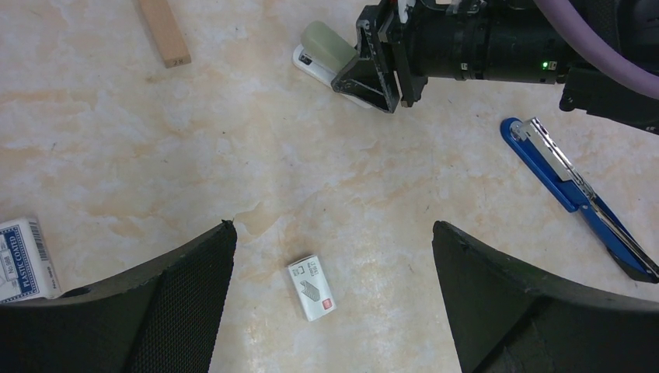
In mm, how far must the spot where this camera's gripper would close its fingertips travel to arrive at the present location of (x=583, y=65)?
186

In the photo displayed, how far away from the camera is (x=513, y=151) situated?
44.0 centimetres

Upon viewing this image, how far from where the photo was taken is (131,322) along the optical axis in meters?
0.070

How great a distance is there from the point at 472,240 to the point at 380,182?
256mm

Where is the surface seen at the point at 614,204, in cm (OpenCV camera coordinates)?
(40.1, 2.6, 47.6)

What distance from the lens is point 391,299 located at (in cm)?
35.2

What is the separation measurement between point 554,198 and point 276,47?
40.4cm

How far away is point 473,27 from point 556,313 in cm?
23.0

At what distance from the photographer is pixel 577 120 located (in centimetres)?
48.8

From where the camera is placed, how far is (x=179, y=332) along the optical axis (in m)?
0.093

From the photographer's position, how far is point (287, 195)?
341 millimetres

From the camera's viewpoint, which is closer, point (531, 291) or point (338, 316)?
point (531, 291)

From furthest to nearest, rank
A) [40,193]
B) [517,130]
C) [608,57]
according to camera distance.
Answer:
[517,130]
[40,193]
[608,57]

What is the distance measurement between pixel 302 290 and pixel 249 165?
13.2 cm

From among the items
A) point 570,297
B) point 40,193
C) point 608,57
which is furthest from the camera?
point 40,193

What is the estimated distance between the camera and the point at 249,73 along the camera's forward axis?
0.355 metres

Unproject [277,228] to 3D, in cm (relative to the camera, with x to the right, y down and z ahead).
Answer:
(-5.7, 4.1, 33.2)

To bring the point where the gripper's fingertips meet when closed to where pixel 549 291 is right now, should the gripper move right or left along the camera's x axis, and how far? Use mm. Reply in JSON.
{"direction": "right", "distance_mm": 48}

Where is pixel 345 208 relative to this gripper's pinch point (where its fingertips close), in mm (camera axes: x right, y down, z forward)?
(11, 4, 208)

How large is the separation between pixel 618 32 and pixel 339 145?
0.795ft

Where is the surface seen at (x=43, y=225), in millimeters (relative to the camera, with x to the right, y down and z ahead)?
(-243, 33, 277)

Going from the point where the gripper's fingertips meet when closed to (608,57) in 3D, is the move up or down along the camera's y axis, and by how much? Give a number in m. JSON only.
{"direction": "up", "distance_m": 0.081}

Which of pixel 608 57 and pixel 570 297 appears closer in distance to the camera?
pixel 570 297

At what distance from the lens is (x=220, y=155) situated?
0.330m

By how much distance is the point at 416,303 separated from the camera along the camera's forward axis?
36.0cm

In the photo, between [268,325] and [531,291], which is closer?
[531,291]

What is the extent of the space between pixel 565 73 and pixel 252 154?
269 mm
